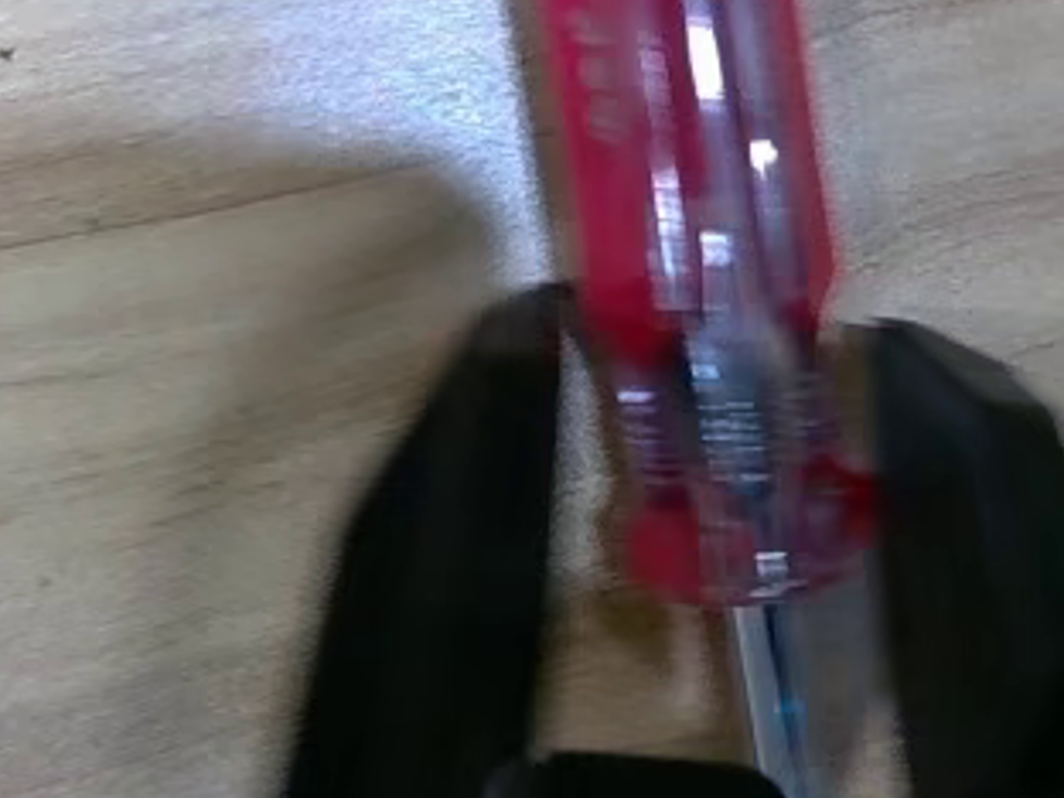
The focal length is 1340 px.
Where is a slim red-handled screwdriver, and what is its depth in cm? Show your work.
Pixel: (666, 69)
Endpoints: (579, 215), (822, 179)
Apparent span = sqrt((822 - 579)^2 + (215 - 179)^2) = 246 px
Actual span: about 2.0 cm
Distance from the camera = focal length * actual span / apparent span = 1340 * 2.0 / 246 = 10.9 cm
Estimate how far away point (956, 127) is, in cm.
12.7
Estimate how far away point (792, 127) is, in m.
0.108
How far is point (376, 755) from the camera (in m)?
0.071
